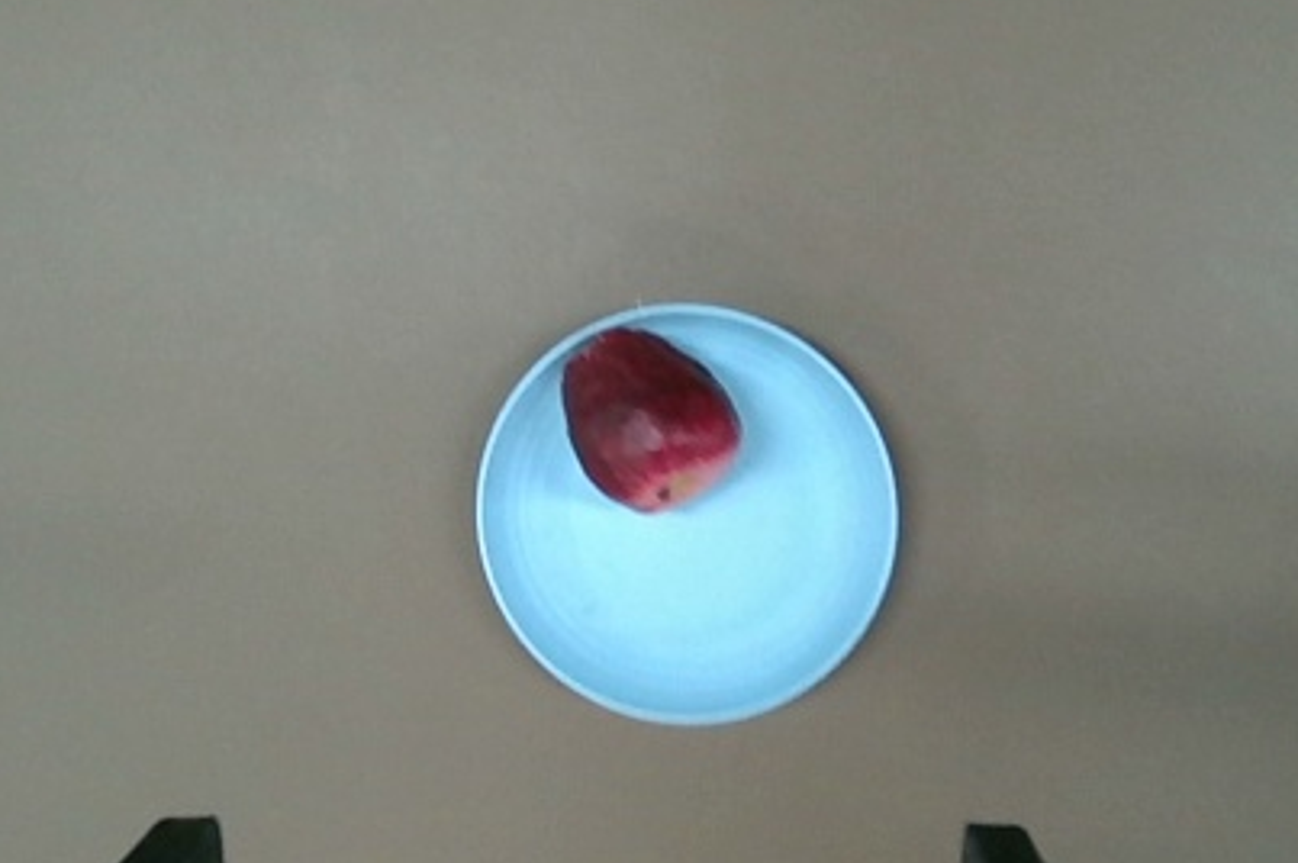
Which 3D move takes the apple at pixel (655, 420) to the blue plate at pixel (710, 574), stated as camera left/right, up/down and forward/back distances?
Right by 0.03 meters / down by 0.07 meters / forward by 0.08 meters.

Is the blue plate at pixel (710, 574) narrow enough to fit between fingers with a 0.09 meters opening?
Nope.

